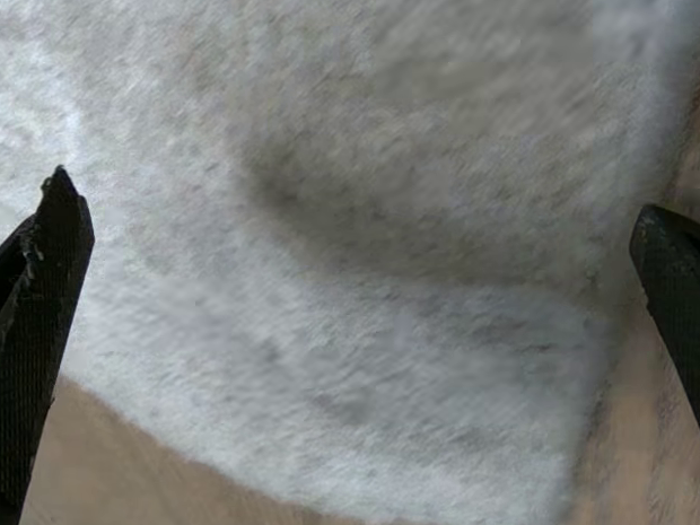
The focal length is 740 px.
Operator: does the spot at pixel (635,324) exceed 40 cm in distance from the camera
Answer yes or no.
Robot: no
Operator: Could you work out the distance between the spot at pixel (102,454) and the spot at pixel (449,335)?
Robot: 29.3 cm
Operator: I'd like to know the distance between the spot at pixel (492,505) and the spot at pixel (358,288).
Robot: 9.5 cm
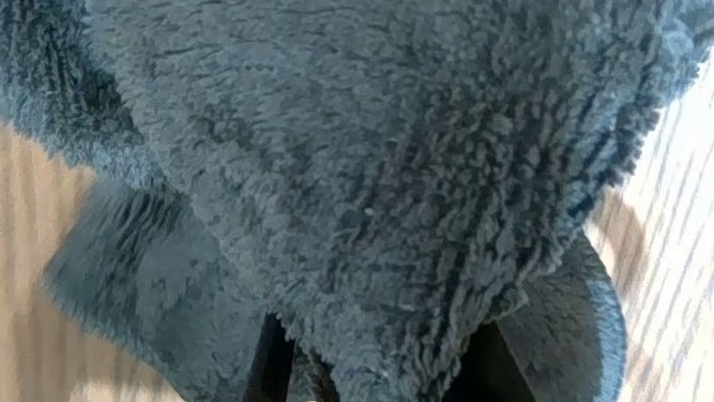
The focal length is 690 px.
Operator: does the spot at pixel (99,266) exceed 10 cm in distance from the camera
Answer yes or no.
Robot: yes
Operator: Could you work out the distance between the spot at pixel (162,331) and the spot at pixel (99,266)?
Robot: 2.1 cm
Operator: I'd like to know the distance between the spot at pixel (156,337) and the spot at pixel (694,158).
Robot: 14.0 cm
